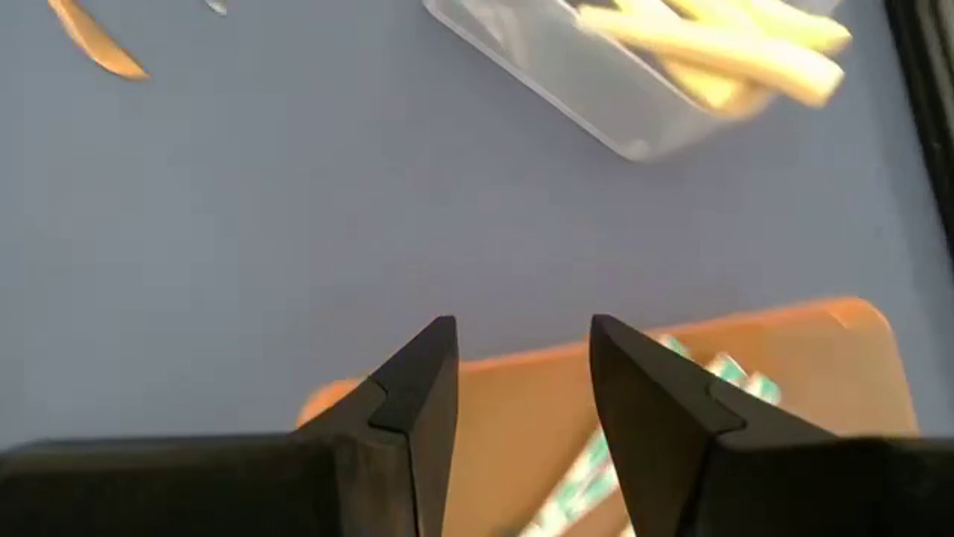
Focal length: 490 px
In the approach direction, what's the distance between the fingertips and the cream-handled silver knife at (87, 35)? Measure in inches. approximately 7.7 inches
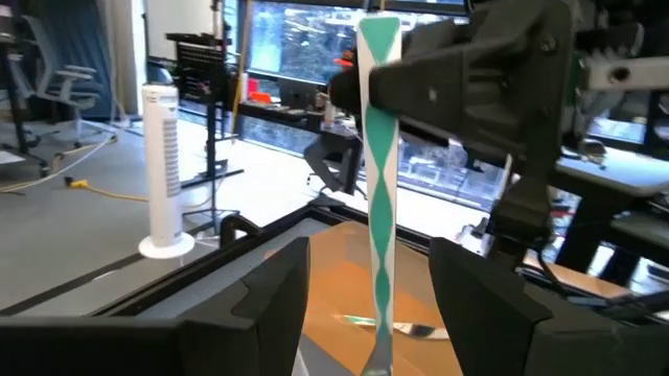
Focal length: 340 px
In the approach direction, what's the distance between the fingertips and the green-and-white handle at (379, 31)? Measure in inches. approximately 0.8 inches
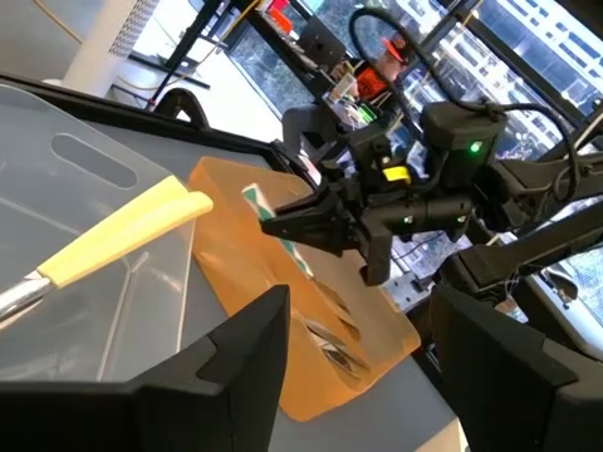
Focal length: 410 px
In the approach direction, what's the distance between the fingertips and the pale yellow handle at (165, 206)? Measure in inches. approximately 5.8 inches
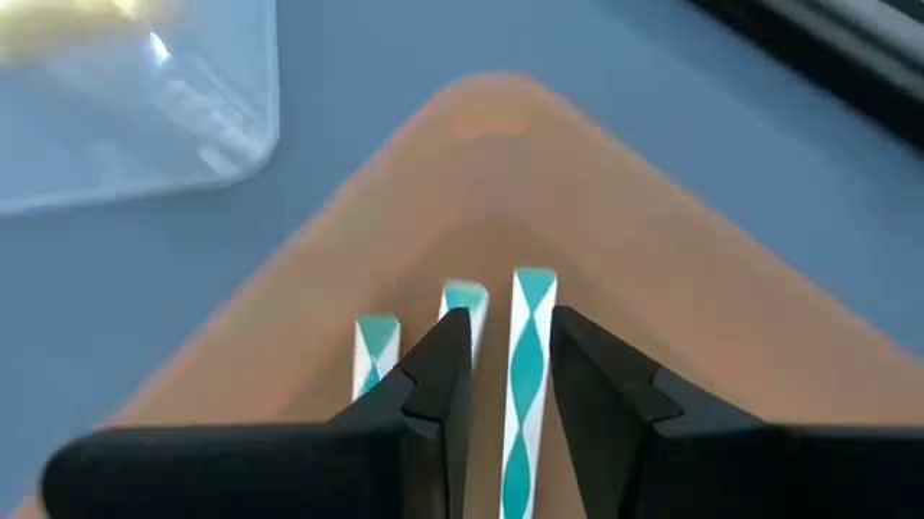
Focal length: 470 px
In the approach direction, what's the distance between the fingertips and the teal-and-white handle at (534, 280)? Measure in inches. approximately 2.0 inches
